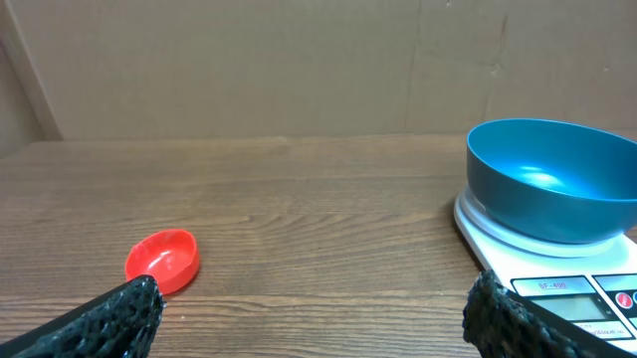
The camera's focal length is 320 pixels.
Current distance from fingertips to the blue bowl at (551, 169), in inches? About 15.4 in.
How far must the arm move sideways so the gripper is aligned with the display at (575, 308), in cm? Right: 20.1 cm.
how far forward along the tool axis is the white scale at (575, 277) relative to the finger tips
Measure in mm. About 138 mm.
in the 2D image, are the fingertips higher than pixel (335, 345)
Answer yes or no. Yes.
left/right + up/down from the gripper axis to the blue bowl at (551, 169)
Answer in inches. Right: 10.7 in / down: 3.2 in.
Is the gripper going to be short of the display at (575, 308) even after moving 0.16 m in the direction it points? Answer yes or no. No.
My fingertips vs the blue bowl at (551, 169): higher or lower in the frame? Lower.
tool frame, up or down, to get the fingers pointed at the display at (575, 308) Down.
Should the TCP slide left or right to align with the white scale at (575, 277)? Right.
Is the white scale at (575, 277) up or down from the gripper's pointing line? Down.
